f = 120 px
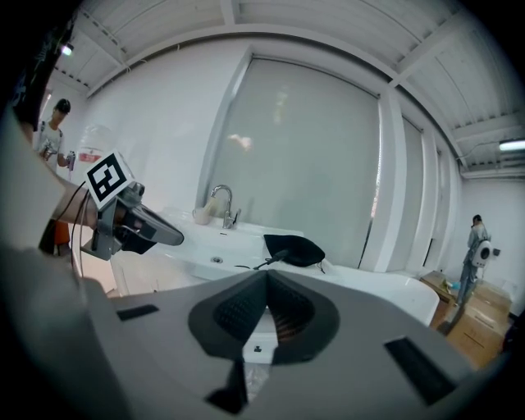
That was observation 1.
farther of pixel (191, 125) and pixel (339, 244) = pixel (339, 244)
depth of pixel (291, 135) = 0.911 metres
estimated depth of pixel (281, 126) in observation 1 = 0.903 metres
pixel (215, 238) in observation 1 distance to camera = 0.690 metres
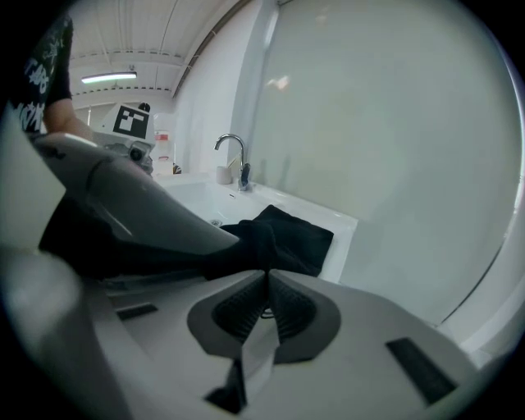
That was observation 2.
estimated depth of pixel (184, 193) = 0.623 metres
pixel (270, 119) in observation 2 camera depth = 0.631 metres
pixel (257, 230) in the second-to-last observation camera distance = 0.796 metres
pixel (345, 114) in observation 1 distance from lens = 0.914 metres
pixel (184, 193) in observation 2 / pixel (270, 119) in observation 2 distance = 0.647 metres
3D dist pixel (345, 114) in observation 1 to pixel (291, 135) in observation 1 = 0.656 metres
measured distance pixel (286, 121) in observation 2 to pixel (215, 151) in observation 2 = 0.536 metres
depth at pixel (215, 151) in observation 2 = 0.823 metres
